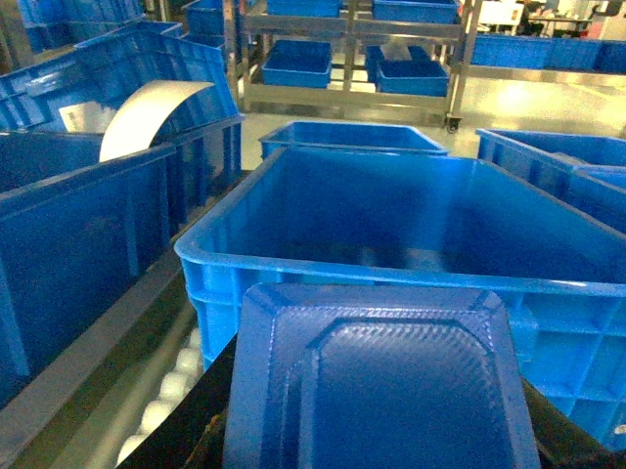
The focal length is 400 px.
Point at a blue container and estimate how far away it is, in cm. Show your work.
Pixel: (335, 359)
Edge pixels: (233, 376), (518, 376)
Size in the image = 518 − 233 = 285 px
Physical size ≈ 4.5 cm
Depth = focal length × physical size / size in the image = 400 × 4.5 / 285 = 6.3 cm
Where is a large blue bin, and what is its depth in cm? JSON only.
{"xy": [561, 308], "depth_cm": 22.3}
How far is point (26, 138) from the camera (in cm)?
59.3
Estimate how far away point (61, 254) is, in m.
0.38
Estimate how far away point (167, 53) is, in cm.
66.8
